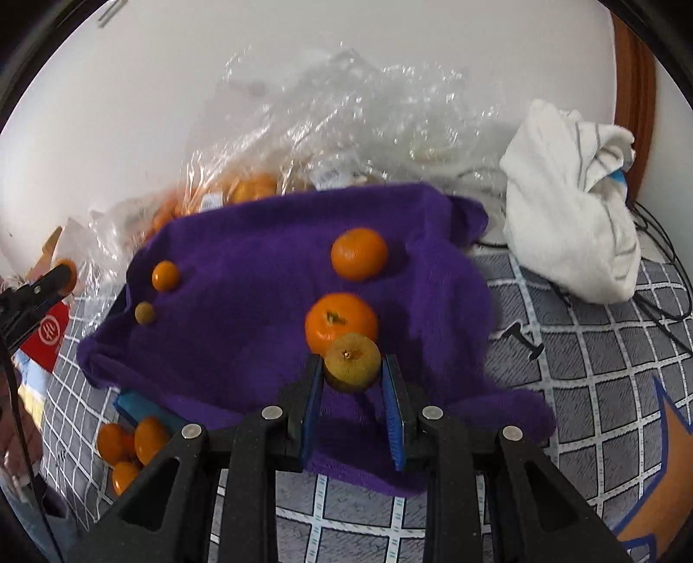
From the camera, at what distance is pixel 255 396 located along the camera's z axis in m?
0.157

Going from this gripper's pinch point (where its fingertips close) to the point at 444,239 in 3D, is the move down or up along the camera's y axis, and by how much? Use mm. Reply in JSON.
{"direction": "up", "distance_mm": 73}

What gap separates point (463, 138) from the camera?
0.246 metres

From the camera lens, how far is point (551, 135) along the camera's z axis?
0.454ft

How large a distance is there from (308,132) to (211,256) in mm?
187

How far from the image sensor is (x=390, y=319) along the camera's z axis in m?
0.173

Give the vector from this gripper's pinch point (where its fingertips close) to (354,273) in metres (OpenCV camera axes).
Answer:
(0.001, -0.051, 0.057)

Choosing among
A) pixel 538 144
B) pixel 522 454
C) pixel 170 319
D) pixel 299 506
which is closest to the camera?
pixel 522 454

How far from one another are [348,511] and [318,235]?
0.714 ft

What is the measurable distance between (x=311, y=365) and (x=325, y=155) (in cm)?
23.8

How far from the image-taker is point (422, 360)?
129 mm

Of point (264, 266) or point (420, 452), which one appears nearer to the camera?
point (420, 452)

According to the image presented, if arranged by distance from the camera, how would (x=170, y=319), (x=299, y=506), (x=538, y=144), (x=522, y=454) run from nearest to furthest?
(x=522, y=454), (x=299, y=506), (x=538, y=144), (x=170, y=319)

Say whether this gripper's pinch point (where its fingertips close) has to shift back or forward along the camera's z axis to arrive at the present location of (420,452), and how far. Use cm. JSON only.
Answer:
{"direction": "back", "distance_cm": 6.2}

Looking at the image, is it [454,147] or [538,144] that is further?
[454,147]

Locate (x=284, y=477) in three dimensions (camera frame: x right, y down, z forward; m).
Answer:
(-0.039, 0.105, 0.124)

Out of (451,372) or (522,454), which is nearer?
(522,454)

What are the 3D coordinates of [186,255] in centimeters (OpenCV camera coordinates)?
(-20.2, -4.8, 28.0)

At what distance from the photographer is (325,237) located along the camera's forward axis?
238mm

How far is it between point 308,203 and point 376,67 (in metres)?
0.209

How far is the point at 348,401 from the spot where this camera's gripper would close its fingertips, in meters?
0.027

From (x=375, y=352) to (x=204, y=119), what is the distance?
374mm

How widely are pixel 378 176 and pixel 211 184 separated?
0.809 ft

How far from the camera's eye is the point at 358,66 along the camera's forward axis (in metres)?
0.240

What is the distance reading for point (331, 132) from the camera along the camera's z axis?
10.58 inches

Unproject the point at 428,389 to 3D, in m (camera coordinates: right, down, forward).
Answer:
(0.035, 0.043, 0.113)

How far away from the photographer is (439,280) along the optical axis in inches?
5.71
